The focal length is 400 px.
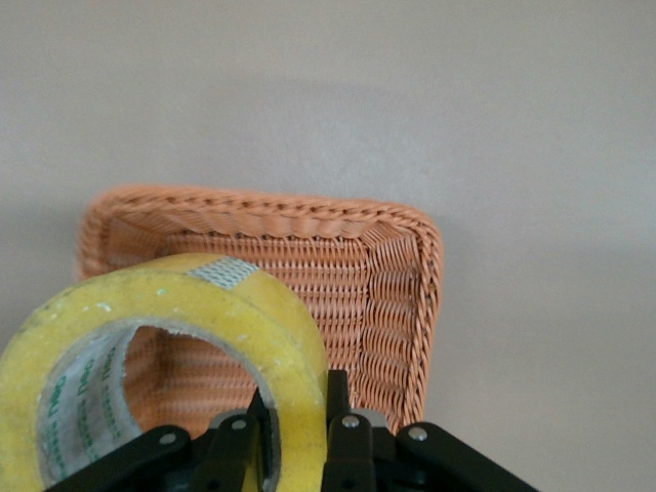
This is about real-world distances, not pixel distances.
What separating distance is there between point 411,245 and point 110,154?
0.780ft

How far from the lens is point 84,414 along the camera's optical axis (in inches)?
5.73

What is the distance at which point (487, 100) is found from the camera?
13.21 inches

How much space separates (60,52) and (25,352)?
0.868 feet

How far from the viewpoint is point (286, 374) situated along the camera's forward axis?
0.12 m

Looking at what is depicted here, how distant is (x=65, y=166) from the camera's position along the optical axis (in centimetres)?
29.7

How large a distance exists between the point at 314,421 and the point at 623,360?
0.40 m

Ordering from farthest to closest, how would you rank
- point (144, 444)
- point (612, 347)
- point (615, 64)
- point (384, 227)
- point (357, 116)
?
point (612, 347) → point (615, 64) → point (357, 116) → point (384, 227) → point (144, 444)

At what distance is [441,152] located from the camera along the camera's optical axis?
0.34 meters

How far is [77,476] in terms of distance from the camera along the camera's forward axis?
3.73 inches

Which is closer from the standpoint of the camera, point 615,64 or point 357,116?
point 357,116

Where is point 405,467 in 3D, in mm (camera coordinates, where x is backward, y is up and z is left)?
(-105, -59, -20)

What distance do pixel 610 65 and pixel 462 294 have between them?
0.24 meters

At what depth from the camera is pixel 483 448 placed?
379 mm

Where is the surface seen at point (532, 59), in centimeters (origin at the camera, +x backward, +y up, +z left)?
(-33.7, 16.1, -17.3)

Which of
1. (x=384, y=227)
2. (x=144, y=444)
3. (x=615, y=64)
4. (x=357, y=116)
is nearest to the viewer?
(x=144, y=444)

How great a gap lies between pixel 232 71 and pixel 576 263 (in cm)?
34.7

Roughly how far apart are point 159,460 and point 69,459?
0.06 metres

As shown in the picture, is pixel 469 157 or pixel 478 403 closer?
pixel 469 157

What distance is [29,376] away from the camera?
0.12 m

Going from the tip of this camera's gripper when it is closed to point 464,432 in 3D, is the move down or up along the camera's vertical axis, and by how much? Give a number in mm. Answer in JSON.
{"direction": "down", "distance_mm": 115}

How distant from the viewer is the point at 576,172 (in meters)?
0.35

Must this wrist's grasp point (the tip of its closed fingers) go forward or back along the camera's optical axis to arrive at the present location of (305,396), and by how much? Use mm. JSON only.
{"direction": "back", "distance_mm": 40}

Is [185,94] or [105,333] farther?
[185,94]

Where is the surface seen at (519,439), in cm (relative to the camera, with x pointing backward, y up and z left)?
(-38.3, -18.7, -18.4)

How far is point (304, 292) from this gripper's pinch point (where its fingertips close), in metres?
0.17

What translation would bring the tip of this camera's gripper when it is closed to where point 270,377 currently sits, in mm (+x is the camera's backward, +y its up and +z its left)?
(41, 19, 8)
